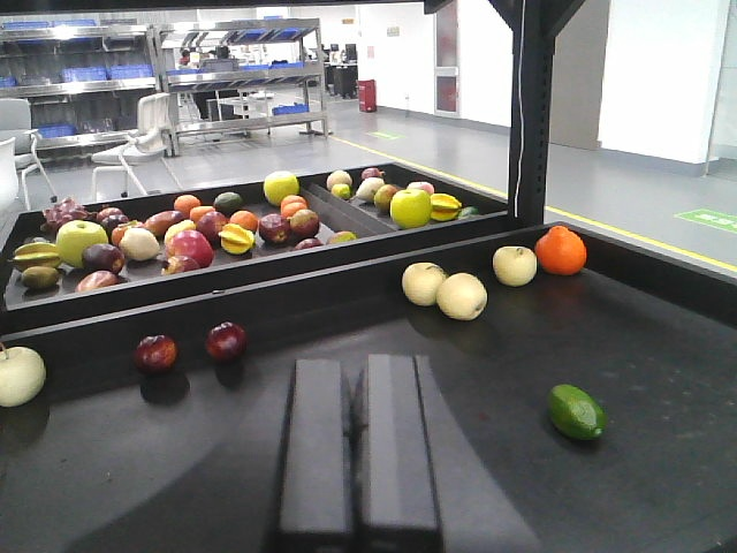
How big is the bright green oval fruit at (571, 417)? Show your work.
Actual span ≈ 5.3 cm
Edge pixels: (560, 430), (589, 396)
Span in pixels = sqrt((589 - 560)^2 + (430 - 396)^2) = 45 px
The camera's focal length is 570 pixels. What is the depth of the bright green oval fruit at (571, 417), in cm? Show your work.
Depth = focal length * actual span / span in pixels = 570 * 5.3 / 45 = 67.1 cm
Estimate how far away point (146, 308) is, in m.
0.937
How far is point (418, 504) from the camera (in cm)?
7.7
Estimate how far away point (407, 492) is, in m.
0.079
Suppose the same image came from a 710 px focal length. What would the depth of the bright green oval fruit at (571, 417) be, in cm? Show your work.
Depth = focal length * actual span / span in pixels = 710 * 5.3 / 45 = 83.6 cm
